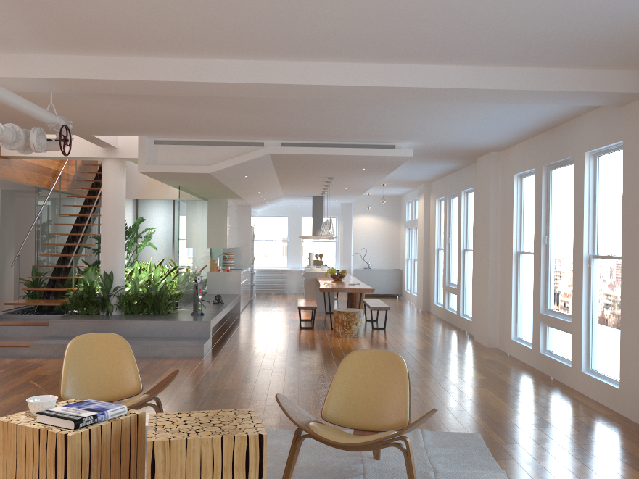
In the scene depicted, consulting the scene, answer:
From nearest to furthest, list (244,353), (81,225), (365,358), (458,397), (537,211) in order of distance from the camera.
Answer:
(365,358) < (458,397) < (537,211) < (244,353) < (81,225)

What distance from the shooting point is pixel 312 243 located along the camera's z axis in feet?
59.3

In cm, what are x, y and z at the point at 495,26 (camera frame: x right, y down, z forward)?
(110, -134, 403)

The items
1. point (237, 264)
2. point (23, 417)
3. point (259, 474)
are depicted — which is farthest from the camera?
point (237, 264)

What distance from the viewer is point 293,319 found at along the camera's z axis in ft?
39.0

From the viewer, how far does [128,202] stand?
1341 cm

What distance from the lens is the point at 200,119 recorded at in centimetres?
683

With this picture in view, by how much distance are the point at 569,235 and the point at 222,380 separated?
12.8ft

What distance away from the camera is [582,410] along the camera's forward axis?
5.52m

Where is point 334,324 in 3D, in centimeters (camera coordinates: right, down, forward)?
(22, 129, 976)

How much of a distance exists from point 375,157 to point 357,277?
9.03 m

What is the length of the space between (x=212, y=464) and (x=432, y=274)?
10.6 metres

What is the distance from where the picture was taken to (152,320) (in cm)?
847

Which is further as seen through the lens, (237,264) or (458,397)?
(237,264)

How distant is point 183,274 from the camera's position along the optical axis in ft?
33.6

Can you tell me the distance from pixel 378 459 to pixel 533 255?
4346mm

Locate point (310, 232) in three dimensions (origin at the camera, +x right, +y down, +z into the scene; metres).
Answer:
(-0.26, -0.18, 18.11)

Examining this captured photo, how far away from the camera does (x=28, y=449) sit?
123 inches

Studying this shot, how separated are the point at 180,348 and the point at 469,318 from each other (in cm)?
490

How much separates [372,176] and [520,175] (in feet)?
9.71

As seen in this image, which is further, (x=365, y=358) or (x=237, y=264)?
(x=237, y=264)

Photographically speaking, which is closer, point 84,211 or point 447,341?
point 447,341

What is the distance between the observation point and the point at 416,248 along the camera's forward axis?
51.1 ft
